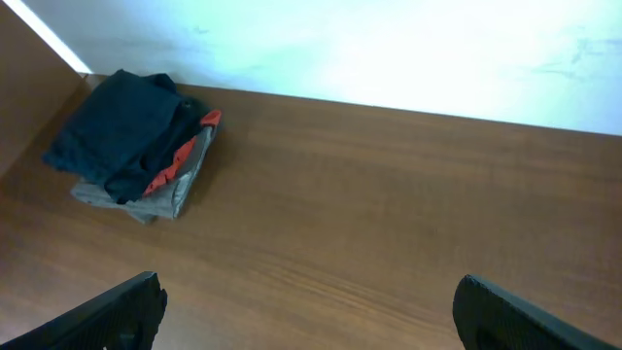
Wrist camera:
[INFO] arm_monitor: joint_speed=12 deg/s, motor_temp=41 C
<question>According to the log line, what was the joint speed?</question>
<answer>The joint speed was 12 deg/s.</answer>
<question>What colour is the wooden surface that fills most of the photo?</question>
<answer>The wooden surface is brown.</answer>
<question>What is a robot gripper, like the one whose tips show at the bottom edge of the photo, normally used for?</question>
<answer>A gripper is normally used for grasping, holding and moving objects.</answer>
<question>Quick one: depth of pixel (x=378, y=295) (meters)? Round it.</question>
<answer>0.51 m</answer>
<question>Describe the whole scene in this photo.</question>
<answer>A brown wooden surface lies below a pale, brightly lit area at the top of the photo. A small stack of folded cloth in dark blue, red and grey sits towards the upper left, and the rest of the surface is mostly empty. Two dark gripper tips poke in at the bottom corners.</answer>
